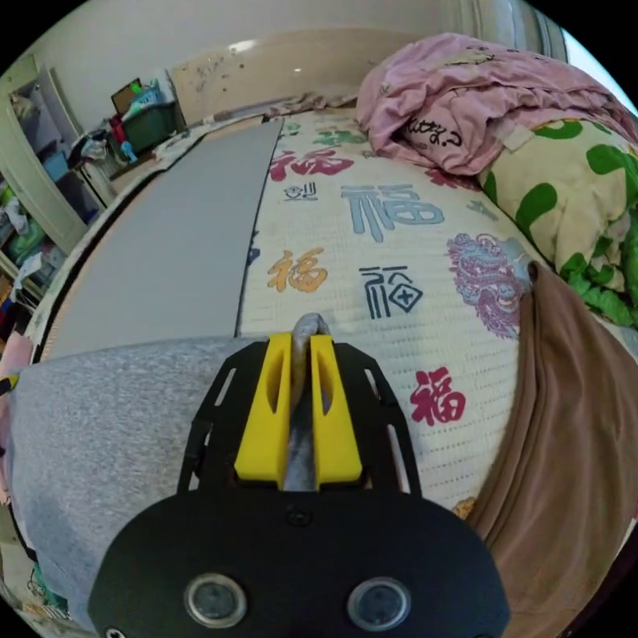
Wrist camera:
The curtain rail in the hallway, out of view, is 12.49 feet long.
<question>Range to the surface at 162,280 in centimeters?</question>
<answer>27.7</answer>
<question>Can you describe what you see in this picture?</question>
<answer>A black gripper holds the edge of a grey cloth over a bed with a patterned cover, a flat grey board, brown fabric and a heap of bedding, with cluttered shelves off to the left.</answer>
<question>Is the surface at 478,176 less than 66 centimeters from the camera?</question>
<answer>yes</answer>
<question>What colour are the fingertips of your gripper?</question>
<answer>Yellow</answer>
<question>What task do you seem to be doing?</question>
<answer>Folding or spreading out a piece of cloth</answer>
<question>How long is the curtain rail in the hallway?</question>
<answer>12.49 feet</answer>
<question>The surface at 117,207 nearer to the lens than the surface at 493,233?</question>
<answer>no</answer>
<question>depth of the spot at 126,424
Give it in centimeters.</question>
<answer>17.0</answer>
